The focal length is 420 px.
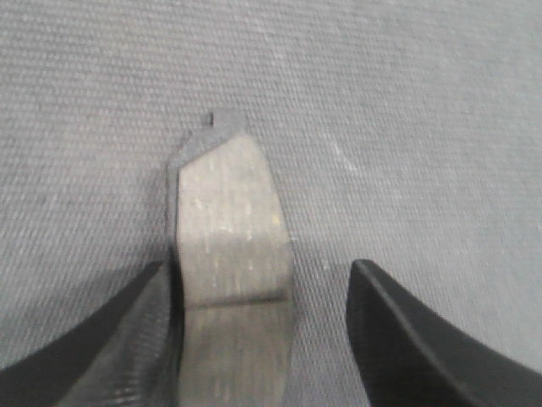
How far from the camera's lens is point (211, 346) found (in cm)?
11.4

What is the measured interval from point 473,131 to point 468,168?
1.5cm

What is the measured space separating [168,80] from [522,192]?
0.498 feet

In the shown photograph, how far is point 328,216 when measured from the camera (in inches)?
6.16

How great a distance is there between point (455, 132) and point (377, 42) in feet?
0.159

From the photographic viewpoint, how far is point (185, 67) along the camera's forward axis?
0.142m

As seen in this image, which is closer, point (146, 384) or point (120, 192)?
point (146, 384)

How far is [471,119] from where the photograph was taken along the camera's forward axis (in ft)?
0.561

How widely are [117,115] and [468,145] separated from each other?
136mm

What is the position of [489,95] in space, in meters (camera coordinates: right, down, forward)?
(0.094, -0.037, 0.173)

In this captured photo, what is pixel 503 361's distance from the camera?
6.9 centimetres

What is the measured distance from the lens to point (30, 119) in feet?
0.425

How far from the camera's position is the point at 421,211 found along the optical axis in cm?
16.6

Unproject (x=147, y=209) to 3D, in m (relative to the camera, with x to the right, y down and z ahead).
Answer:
(-0.037, 0.008, 0.139)

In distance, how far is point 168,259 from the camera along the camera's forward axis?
13.9 centimetres

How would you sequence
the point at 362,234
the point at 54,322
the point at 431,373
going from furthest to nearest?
the point at 362,234
the point at 54,322
the point at 431,373

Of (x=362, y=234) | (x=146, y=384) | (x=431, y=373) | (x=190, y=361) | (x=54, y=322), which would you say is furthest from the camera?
(x=362, y=234)

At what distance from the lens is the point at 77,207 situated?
5.27 inches

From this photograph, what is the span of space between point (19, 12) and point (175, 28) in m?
0.047

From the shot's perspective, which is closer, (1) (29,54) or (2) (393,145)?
(1) (29,54)

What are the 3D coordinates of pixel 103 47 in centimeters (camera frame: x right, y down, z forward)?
(-5.0, -4.4, 13.5)

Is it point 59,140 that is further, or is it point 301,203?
point 301,203

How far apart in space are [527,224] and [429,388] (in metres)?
0.143
